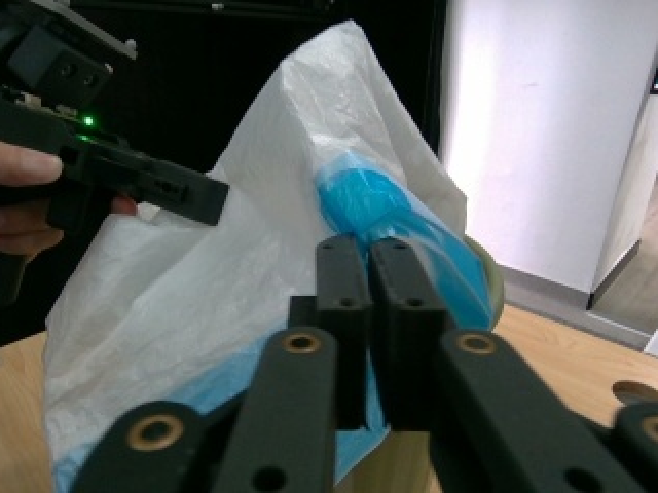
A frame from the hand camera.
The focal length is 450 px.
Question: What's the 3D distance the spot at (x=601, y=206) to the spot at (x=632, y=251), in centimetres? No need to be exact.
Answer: 72 centimetres.

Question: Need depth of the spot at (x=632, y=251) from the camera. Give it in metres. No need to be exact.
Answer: 2.15 metres.

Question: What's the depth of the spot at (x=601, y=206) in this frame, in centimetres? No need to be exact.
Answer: 163 centimetres.

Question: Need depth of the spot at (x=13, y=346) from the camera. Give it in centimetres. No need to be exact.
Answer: 51 centimetres.

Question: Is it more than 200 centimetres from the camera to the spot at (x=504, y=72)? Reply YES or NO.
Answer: NO.

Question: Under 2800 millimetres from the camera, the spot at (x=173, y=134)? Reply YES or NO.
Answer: YES.

